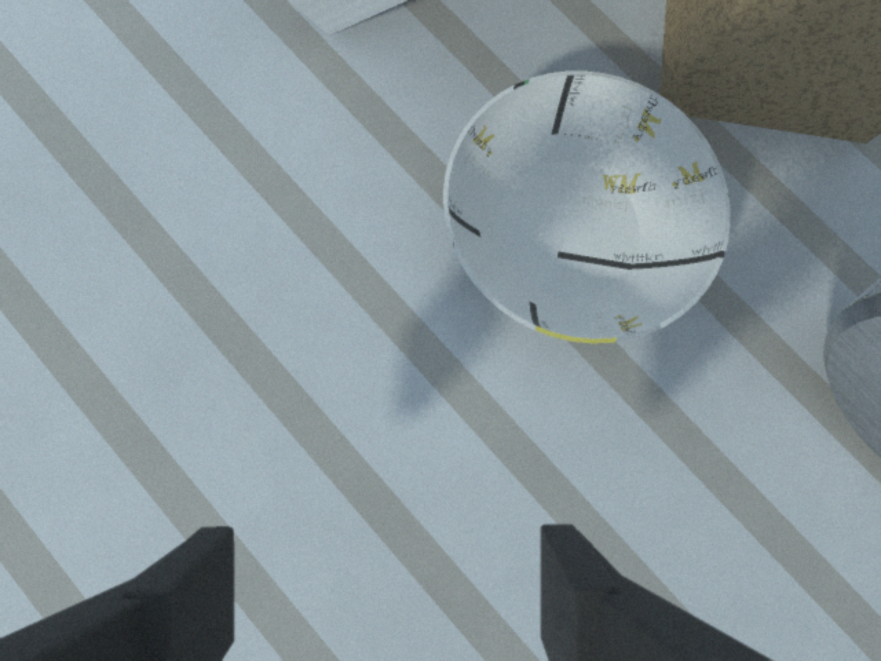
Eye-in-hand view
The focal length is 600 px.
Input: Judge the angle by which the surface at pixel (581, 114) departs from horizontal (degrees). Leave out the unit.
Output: 50
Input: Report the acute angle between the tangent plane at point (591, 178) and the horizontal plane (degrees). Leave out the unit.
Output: 0
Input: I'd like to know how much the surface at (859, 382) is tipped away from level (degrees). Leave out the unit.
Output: 90
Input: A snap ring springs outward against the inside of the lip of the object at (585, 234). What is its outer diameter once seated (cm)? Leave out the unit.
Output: 8.3
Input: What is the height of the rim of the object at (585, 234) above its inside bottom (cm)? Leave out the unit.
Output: 2.2
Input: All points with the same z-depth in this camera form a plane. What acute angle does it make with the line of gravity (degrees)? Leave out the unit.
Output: 78
